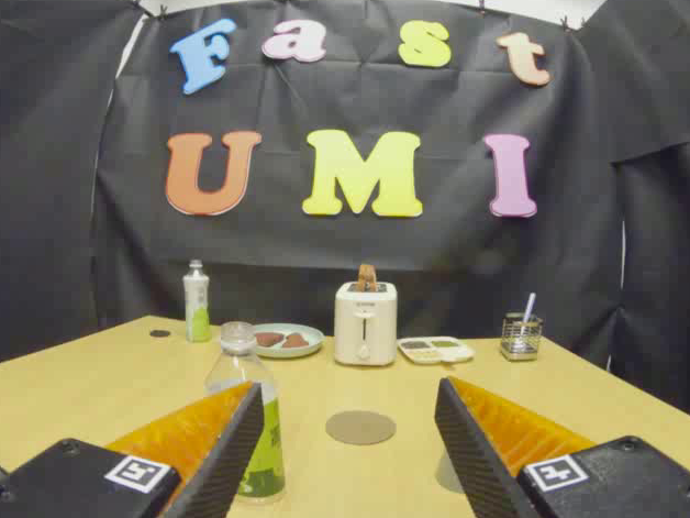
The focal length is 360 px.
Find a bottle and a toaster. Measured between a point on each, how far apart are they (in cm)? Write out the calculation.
Bottle: at (268, 456), depth ≈ 22.8 cm
Toaster: at (366, 322), depth ≈ 67.0 cm
Gap in the image plane ≈ 9.5 cm
Depth gap = 67.0 − 22.8 = 44.2 cm
Total distance = √(gap in the image plane² + depth gap²) = √(9.5² + 44.2²) = 45.2 cm
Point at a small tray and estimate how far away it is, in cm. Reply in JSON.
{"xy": [436, 350], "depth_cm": 72.1}
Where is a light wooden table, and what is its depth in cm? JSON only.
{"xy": [102, 387], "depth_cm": 40.9}
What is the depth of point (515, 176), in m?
1.020
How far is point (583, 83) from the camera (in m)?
1.020
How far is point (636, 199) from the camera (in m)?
0.899
